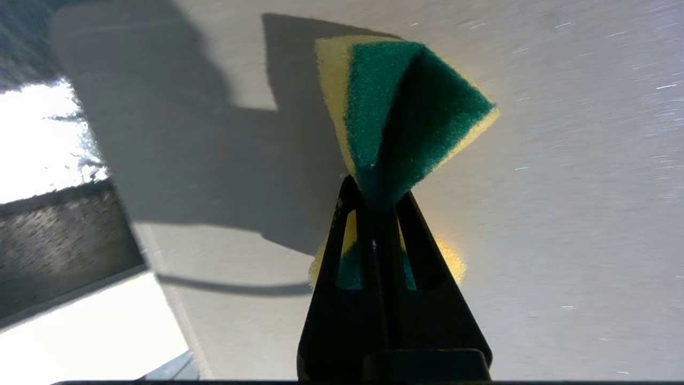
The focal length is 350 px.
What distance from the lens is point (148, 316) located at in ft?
0.984

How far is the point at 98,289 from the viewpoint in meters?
0.269

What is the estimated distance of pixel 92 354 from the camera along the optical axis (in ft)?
0.905

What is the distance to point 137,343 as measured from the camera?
0.299 metres

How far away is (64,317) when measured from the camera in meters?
0.256

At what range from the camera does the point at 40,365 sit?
0.254 meters

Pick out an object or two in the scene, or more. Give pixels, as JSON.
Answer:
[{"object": "sponge", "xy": [401, 113]}]

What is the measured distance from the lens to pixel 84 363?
0.274m

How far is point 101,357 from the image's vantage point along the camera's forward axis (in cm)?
28.1
